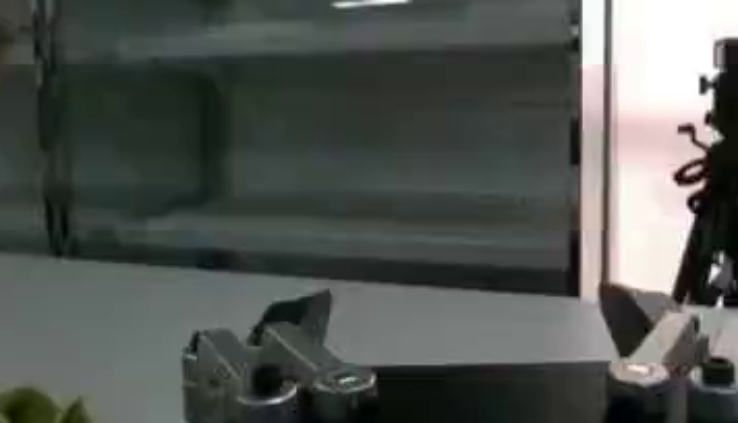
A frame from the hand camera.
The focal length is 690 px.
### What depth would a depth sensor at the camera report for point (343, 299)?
2 ft

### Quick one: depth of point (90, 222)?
5 ft

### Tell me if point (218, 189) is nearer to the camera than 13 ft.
yes

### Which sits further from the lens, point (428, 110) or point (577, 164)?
point (428, 110)

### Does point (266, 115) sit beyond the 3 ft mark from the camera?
yes

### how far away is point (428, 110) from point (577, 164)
2 ft

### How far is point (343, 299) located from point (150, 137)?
3 ft

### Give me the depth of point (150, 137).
5 ft

